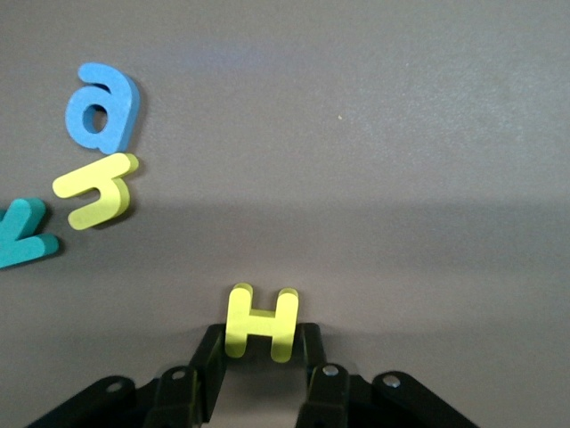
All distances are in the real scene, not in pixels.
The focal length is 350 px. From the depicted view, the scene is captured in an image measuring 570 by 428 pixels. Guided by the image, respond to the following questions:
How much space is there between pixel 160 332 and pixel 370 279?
0.098 meters

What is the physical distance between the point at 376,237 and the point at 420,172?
0.034 metres

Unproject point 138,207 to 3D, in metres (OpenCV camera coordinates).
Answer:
(-0.064, -0.004, 0.149)

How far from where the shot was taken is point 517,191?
14.9 centimetres

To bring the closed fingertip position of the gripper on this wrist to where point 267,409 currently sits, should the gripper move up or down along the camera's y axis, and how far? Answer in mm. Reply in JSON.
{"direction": "down", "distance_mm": 31}

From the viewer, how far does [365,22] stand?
0.141 metres

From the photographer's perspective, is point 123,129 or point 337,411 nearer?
point 337,411

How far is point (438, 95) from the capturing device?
144 mm

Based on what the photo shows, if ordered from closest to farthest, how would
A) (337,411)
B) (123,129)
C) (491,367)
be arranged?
(337,411)
(123,129)
(491,367)

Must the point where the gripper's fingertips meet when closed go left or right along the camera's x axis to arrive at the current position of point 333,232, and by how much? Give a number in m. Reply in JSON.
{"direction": "right", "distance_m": 0.031}

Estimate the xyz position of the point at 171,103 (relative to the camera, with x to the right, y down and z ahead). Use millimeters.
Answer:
(-48, -47, 144)

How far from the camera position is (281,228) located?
0.151m

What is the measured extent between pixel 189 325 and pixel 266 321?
37 mm

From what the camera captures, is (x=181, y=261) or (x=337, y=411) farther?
(x=181, y=261)

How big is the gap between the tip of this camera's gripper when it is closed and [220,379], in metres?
0.026

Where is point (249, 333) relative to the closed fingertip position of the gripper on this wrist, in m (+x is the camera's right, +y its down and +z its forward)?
(-0.005, -0.009, -0.017)

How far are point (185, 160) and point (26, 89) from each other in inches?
2.83

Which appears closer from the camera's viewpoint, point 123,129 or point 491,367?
point 123,129

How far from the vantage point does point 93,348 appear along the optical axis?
15.6cm

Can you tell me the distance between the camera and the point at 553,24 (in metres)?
0.141

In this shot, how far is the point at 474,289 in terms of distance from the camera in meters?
0.155

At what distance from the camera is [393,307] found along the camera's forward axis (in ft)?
0.509

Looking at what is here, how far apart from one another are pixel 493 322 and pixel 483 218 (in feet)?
0.161

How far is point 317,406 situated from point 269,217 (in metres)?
0.079

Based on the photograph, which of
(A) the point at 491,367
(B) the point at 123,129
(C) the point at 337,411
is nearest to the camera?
(C) the point at 337,411

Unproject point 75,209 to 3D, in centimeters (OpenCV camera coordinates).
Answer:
(-9.2, -0.2, 14.9)

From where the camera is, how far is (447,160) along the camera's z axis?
148 mm
